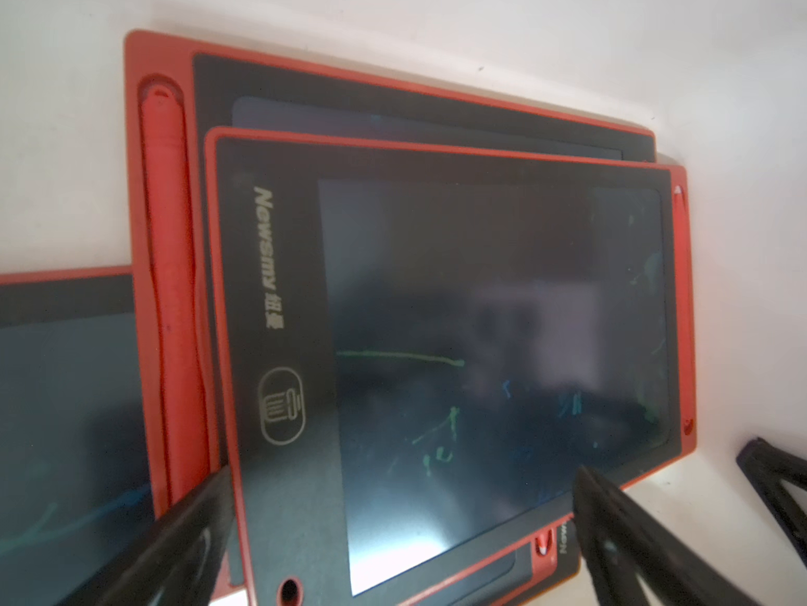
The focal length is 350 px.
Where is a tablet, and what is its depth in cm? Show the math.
Position in the image: (451, 296)
Opposite edges: (444, 146), (463, 574)
Size in pixels = sqrt((463 - 444)**2 + (574 - 146)**2) = 428 px
True size ~ 14.7 cm
Depth = focal length * true size / size in pixels = 350 * 14.7 / 428 = 12.0 cm
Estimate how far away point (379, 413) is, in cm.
11.6
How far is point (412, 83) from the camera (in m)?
0.12
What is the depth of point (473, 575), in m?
0.14
